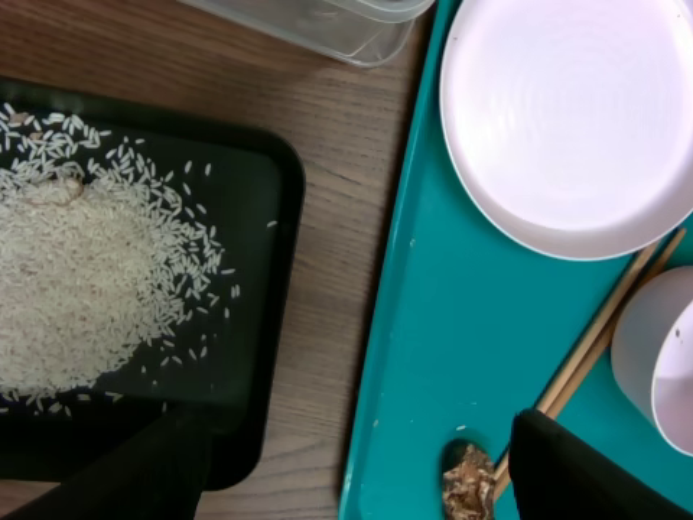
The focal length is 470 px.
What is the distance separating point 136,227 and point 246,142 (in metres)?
0.07

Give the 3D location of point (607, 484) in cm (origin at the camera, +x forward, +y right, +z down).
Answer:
(6.2, 3.6, 3.1)

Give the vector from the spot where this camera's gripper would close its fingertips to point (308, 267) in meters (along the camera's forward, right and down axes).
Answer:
(0.177, -0.024, -0.029)

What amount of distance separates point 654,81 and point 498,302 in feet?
0.54

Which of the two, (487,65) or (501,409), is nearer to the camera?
(487,65)

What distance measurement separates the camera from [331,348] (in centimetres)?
28.2

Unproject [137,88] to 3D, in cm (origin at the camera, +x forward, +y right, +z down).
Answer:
(24.4, -10.7, -8.8)

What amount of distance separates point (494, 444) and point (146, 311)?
23.2 centimetres

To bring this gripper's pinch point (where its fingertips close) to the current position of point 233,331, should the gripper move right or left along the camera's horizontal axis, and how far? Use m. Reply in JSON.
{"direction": "left", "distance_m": 0.067}

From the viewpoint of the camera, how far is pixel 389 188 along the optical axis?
10.65 inches

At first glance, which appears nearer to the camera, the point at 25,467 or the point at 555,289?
the point at 25,467

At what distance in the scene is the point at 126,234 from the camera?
0.25m

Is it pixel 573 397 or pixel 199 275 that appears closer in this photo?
pixel 199 275

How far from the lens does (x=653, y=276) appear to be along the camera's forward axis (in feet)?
0.97

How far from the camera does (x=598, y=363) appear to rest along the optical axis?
0.31 meters

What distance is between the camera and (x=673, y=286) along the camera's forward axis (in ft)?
0.89

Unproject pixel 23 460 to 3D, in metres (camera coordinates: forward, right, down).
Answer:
(0.248, -0.168, 0.104)

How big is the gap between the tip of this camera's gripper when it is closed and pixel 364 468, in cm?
22.3

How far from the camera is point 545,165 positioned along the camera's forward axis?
27.5 cm

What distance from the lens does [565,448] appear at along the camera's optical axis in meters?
0.07

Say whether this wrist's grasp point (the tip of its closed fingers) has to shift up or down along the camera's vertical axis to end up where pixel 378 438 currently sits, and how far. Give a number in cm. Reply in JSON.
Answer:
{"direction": "down", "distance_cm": 7.8}

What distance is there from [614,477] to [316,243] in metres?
0.22

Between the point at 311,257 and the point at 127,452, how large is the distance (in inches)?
7.99

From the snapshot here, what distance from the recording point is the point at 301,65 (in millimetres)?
252

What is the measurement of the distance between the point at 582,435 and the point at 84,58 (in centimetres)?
37.6
